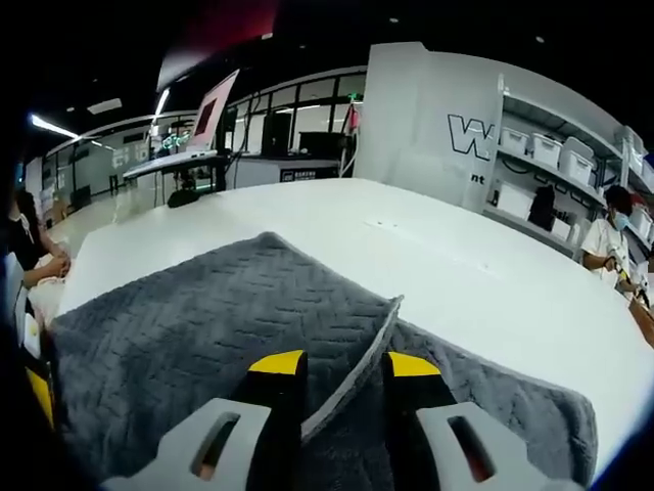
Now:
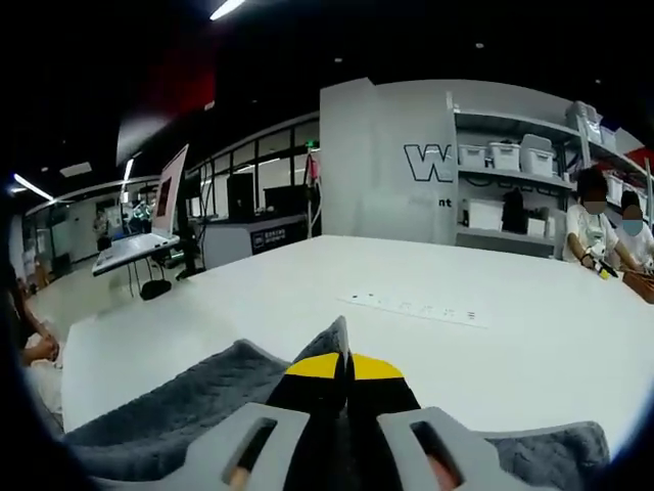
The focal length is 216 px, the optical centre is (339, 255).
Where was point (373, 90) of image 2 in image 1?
[425, 55]
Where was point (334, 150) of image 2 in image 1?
[377, 105]
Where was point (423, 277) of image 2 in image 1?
[446, 227]
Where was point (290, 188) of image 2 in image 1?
[327, 135]
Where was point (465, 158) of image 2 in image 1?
[506, 140]
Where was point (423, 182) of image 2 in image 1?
[461, 154]
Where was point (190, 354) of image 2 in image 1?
[212, 245]
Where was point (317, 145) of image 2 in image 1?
[360, 98]
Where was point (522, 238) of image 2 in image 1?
[545, 234]
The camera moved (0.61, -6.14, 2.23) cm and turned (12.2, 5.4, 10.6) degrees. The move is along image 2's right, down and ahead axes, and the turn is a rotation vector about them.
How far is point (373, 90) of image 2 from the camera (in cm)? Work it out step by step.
Same point in image 1: (425, 55)
Lens distortion: too large to triangulate
Depth by eye ≈ 214.1 cm
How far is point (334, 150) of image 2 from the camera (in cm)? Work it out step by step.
Same point in image 1: (377, 105)
Lens distortion: too large to triangulate
Depth by eye ≈ 254.3 cm
